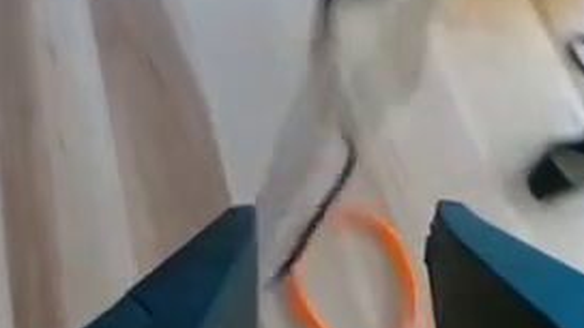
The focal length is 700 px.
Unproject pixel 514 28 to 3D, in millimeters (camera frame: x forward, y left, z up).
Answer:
(406, -131, 80)

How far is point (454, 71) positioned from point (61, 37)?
20.0cm

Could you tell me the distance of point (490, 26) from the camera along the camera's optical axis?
0.398 meters

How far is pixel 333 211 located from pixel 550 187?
0.115 metres

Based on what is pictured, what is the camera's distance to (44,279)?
0.814 feet

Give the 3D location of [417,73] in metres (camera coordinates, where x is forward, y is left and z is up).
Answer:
(0.359, -0.065, 0.047)

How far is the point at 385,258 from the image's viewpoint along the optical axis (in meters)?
0.303

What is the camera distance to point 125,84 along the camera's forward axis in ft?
0.967

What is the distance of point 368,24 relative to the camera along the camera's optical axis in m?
0.364

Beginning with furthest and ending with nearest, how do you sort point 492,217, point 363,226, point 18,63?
point 492,217, point 363,226, point 18,63

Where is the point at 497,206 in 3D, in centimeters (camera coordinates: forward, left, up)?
(33.9, -9.9, -2.0)

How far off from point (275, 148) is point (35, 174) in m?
0.101

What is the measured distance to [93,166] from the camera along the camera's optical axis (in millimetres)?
273

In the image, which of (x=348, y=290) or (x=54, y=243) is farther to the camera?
(x=348, y=290)

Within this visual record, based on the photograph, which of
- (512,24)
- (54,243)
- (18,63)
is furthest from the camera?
(512,24)

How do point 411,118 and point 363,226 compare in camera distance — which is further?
point 411,118

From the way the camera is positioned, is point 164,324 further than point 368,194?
No

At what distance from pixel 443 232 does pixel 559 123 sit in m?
0.313

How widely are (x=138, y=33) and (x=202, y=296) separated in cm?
25.4

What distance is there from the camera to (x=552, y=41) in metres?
0.412

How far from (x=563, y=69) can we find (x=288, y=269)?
22.2 cm

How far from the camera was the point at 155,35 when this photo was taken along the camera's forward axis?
0.312m

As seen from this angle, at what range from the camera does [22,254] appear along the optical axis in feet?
0.817
